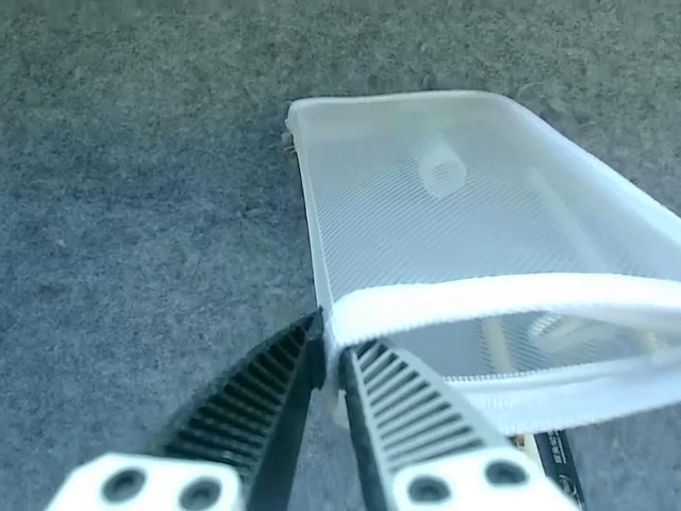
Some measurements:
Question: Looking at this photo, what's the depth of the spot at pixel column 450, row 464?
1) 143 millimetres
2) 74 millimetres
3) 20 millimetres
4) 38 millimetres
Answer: 2) 74 millimetres

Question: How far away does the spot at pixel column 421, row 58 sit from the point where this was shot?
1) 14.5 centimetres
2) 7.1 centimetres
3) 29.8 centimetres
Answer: 3) 29.8 centimetres

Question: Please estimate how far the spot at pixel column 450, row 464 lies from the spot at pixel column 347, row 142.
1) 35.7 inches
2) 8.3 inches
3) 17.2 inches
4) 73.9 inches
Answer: 2) 8.3 inches

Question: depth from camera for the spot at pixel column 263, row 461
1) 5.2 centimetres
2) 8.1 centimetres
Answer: 2) 8.1 centimetres

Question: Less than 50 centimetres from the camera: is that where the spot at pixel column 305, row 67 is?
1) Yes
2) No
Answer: 1) Yes

